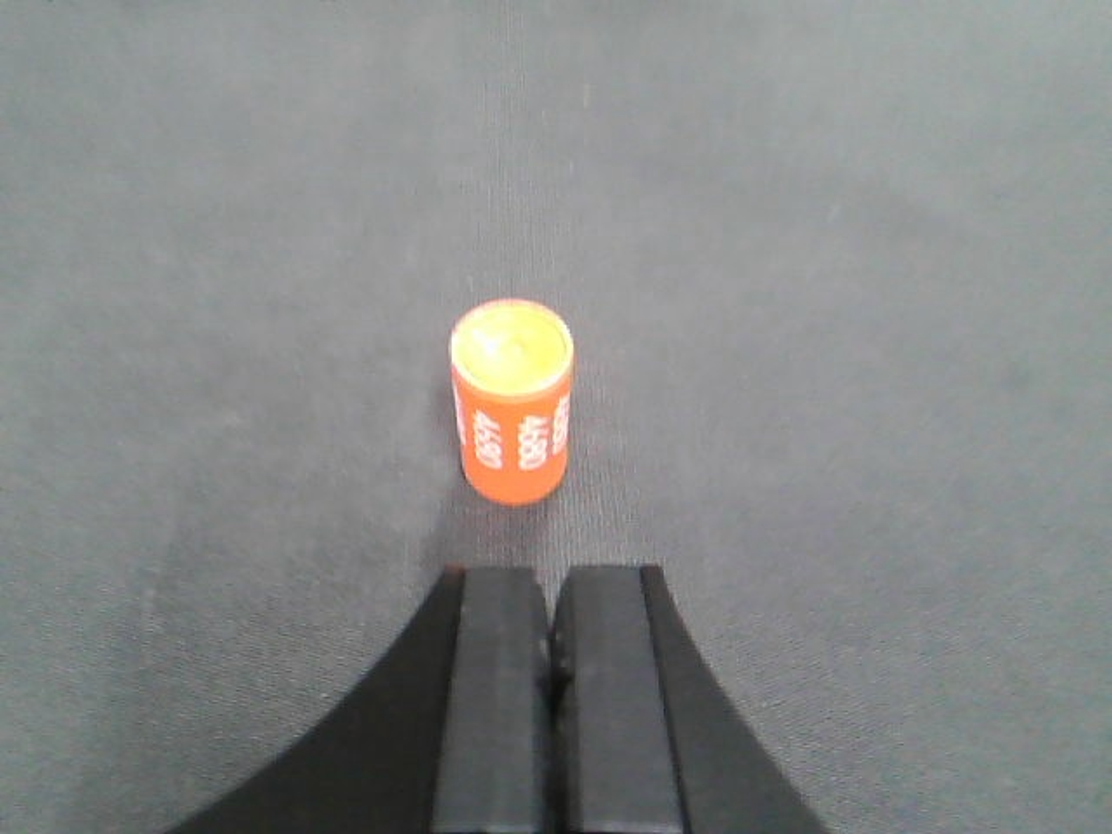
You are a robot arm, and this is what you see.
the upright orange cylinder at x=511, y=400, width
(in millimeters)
about 42 mm
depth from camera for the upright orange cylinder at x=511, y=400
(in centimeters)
about 30.3 cm
